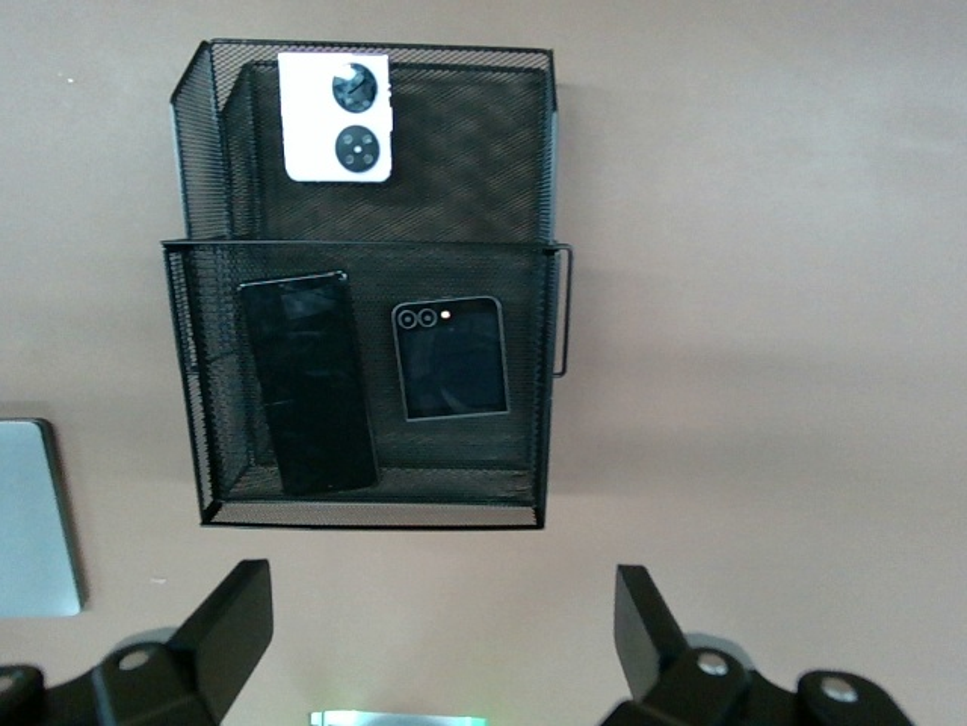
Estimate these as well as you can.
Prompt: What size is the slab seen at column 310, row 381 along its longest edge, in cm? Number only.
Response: 15.2

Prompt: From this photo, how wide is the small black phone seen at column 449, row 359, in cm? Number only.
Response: 7.0

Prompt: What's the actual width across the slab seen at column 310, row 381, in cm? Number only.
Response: 6.9

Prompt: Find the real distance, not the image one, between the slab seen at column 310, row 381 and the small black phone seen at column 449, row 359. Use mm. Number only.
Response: 96

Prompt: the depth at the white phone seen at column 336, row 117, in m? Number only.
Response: 0.404

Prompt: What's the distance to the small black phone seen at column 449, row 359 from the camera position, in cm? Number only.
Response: 39.1

